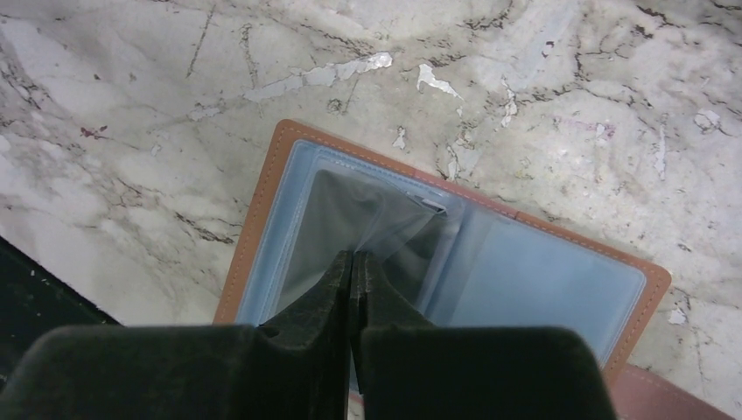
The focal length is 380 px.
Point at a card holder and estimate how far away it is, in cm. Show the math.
Position in the image: (487, 267)
Endpoints: (246, 218), (631, 349)
Size in the image = sqrt((631 - 246)^2 + (349 - 218)^2) = 407 px
Actual size: about 16.7 cm
Depth = focal length * actual size / size in the image = 380 * 16.7 / 407 = 15.6 cm
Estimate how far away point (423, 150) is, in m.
0.151
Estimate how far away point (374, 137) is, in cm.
15.3
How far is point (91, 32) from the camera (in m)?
0.168
